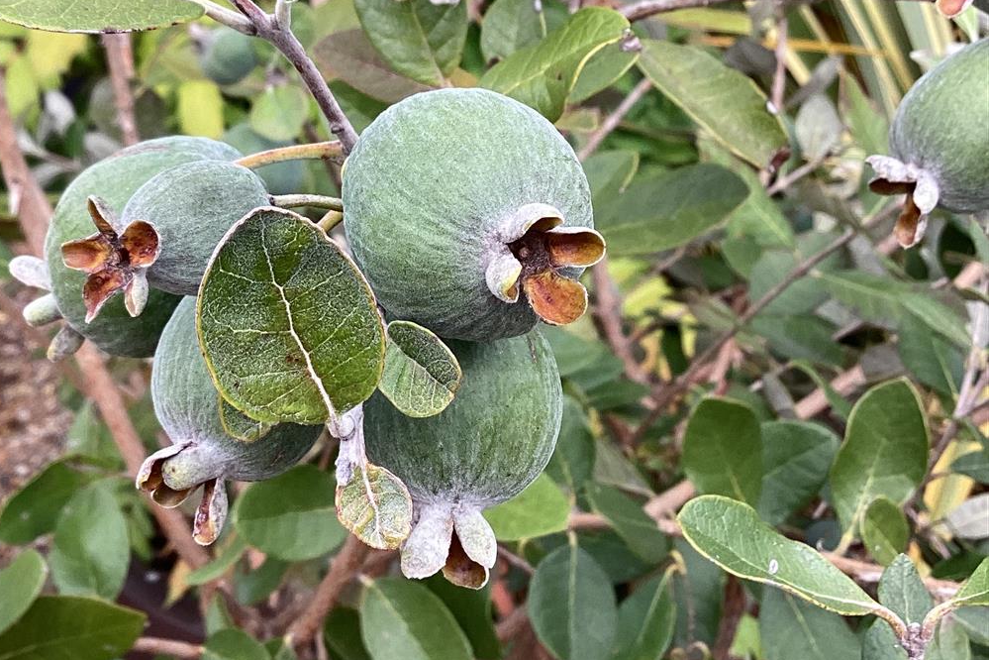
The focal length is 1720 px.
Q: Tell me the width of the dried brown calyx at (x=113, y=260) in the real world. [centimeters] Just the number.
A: 1.6
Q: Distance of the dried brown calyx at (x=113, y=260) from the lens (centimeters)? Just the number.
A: 31.3
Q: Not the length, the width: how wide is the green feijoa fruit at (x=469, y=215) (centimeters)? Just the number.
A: 4.3
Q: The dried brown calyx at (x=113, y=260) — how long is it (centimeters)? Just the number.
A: 2.3
